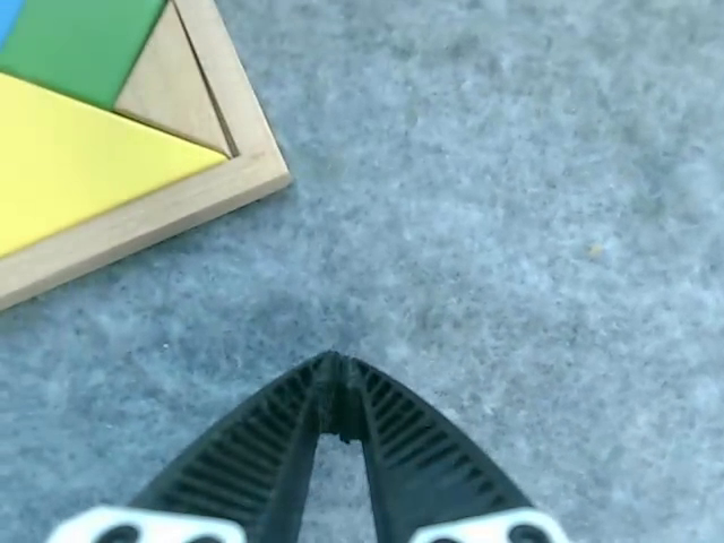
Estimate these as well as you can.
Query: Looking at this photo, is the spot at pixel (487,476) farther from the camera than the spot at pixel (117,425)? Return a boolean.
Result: False
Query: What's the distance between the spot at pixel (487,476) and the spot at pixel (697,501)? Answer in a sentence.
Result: It's about 7.9 cm.
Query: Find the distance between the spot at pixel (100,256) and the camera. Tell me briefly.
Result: Close to 13.1 cm.
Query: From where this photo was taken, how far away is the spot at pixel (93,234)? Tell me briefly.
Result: Close to 13.0 cm.
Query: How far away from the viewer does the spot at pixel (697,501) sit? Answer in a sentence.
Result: The depth is 12.7 cm.
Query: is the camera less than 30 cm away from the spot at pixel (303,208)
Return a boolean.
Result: True
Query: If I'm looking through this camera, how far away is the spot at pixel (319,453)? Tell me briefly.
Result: Looks like 13.0 cm.
